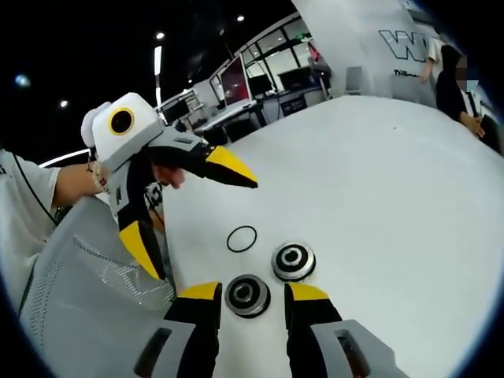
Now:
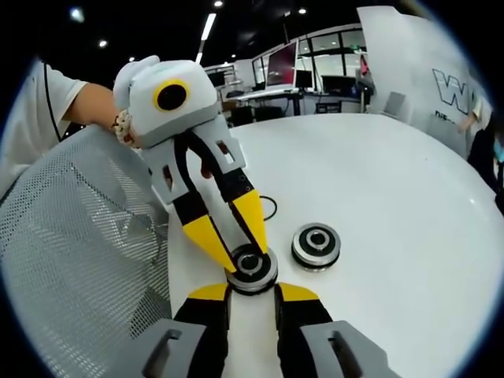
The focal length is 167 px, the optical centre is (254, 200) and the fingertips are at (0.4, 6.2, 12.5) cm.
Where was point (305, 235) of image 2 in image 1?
[280, 256]
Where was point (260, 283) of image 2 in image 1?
[256, 306]
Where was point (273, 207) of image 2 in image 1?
[253, 234]
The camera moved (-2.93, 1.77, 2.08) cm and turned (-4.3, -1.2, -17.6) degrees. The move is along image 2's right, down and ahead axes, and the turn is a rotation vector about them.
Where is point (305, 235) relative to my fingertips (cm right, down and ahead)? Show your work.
Same point in image 1: (280, 256)
Lens distortion: small
With the camera's turn undone = (280, 256) rotated by (4.3, 1.2, 17.6) degrees = (267, 248)
Disparity in x = 267 - 305 = -38 px
Pixels from centre = 267 - 254 = 13 px
Depth = (focal length * move right - pixels from centre * move ahead) / disparity = (167 * (-2.93) - 13 * 2.08) / (-38) = (-489.31 - 27.04) / (-38) = -516.35 / (-38) = 13.6 cm
Right of the camera ≈ 4.4 cm
Down from the camera ≈ 3.0 cm
Offset = (right, down, depth) - fingertips = (4.4, 3.0, 13.6) - (0.4, 6.2, 12.5) = (4.0, -3.2, 1.1) cm
Is that point where the fingertips would close? no
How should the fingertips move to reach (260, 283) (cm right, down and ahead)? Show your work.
Same point in image 1: (256, 306)
Lens distortion: too large to triangulate
Depth by eye ≈ 10.8 cm
Right of the camera ≈ 0.5 cm
Down from the camera ≈ 5.9 cm
Offset = (right, down, depth) - fingertips = (0.5, 5.9, 10.8) - (0.4, 6.2, 12.5) = (0.1, -0.3, -1.7) cm
Is that point where the fingertips would close? yes
